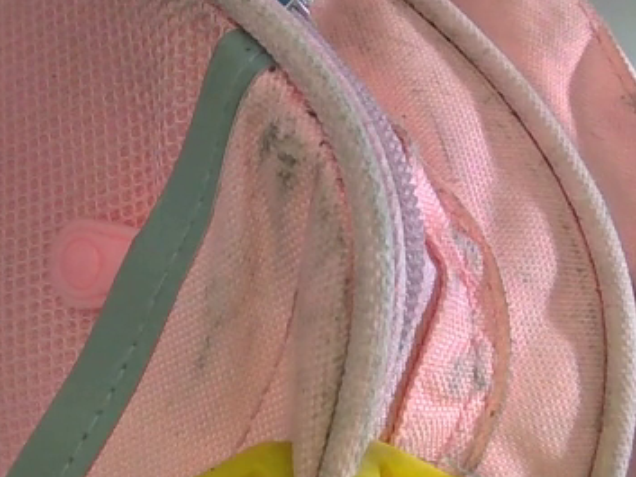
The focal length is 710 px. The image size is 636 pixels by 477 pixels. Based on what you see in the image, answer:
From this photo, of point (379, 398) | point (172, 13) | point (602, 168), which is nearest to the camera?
point (379, 398)

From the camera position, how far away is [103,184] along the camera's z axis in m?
0.104

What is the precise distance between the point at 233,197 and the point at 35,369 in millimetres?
43

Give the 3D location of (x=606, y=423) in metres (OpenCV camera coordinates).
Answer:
(0.044, 0.029, 0.110)

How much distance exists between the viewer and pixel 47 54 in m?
0.107

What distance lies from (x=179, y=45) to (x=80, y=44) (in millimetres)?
19

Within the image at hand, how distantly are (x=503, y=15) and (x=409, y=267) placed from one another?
70 millimetres

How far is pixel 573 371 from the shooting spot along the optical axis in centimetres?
11.0

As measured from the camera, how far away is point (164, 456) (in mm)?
100

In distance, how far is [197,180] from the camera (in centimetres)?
9.4

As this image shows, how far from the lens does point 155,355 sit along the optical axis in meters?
0.099

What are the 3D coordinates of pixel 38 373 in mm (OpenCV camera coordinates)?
(-42, 21, 107)

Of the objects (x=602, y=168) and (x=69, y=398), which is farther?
(x=602, y=168)

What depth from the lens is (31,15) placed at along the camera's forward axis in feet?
0.352

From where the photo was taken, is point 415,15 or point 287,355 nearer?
point 287,355

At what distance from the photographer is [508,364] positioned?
0.352ft

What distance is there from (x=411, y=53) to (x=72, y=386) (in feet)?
0.239

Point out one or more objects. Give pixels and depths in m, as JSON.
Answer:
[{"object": "pale piping", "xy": [363, 333], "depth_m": 0.076}]
